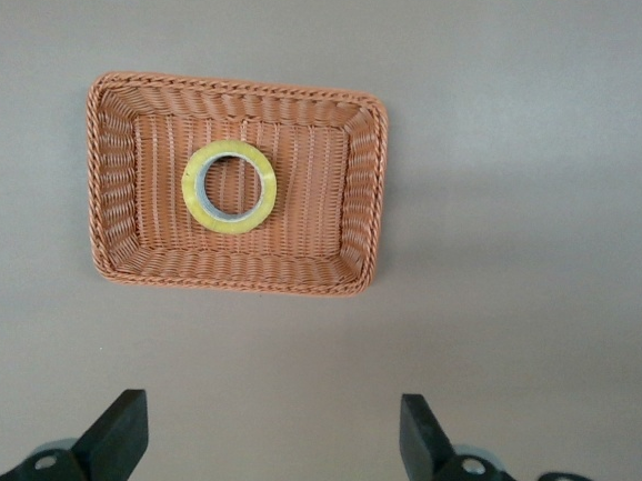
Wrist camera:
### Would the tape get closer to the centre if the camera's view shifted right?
no

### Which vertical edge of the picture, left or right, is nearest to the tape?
left

